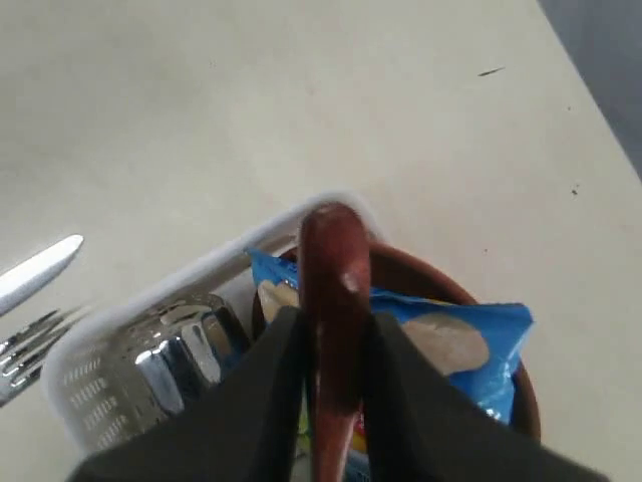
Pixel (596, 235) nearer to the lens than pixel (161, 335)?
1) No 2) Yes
1
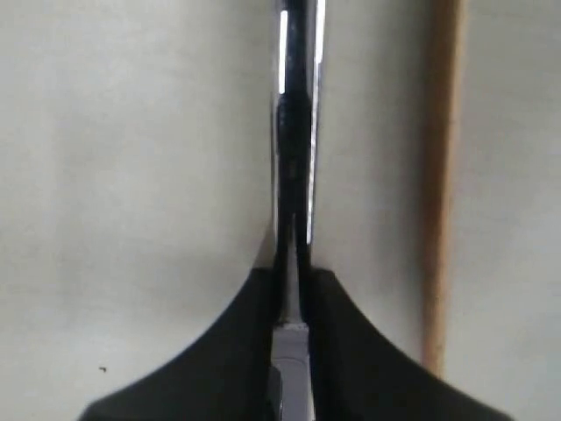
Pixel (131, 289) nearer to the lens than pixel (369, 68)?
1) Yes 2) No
2
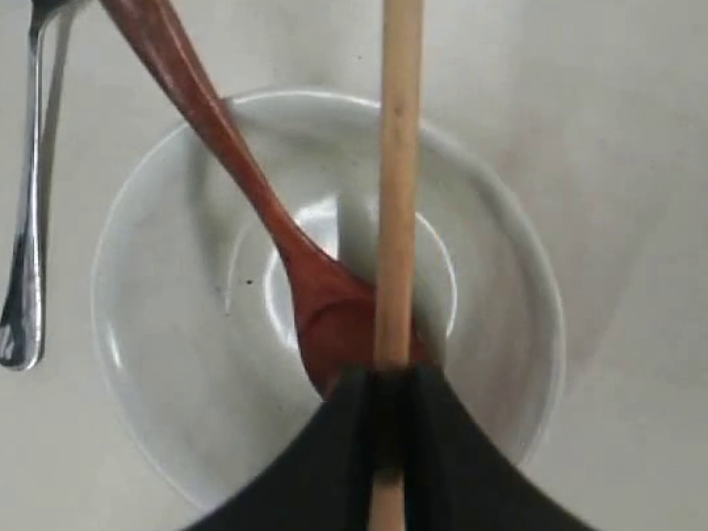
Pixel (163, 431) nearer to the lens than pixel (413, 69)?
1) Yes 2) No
2
